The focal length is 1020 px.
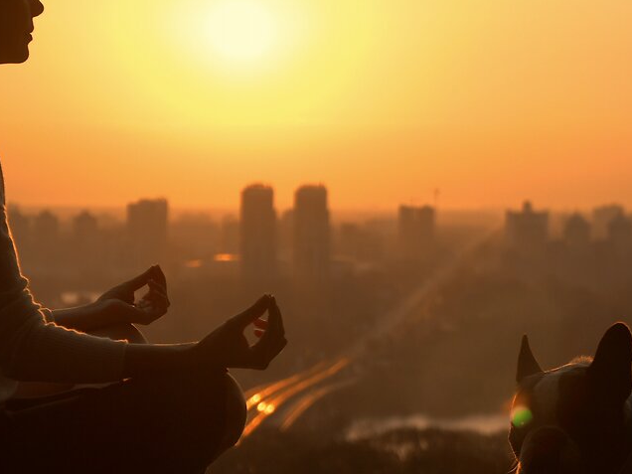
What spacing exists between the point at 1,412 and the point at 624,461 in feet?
7.48

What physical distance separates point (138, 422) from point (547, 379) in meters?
1.51

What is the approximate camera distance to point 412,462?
50952 millimetres

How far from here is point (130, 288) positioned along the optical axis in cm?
442

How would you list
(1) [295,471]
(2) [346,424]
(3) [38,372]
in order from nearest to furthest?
(3) [38,372] → (1) [295,471] → (2) [346,424]

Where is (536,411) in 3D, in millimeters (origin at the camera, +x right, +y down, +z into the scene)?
(825, 655, 3800)

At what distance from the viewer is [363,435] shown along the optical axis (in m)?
72.2

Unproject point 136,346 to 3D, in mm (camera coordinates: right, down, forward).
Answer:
(-597, 365, 3487)

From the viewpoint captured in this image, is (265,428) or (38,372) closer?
(38,372)

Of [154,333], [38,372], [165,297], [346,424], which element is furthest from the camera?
[346,424]

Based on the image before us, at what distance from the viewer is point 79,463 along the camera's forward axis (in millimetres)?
3660

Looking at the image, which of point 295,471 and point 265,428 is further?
point 265,428

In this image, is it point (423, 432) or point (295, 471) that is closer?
point (295, 471)

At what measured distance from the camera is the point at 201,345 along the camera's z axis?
11.6 feet

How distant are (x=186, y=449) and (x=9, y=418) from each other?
0.61 m

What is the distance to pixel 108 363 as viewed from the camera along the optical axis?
3.48 m

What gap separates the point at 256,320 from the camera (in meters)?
3.55

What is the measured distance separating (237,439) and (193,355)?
0.64m

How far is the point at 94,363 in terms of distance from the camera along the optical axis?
3.46 meters

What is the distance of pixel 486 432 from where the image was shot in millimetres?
68827

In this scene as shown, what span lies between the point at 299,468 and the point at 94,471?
147 ft

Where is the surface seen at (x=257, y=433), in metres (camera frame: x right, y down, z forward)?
(-3.35, 11.49, 60.51)

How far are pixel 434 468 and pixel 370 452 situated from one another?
463 centimetres
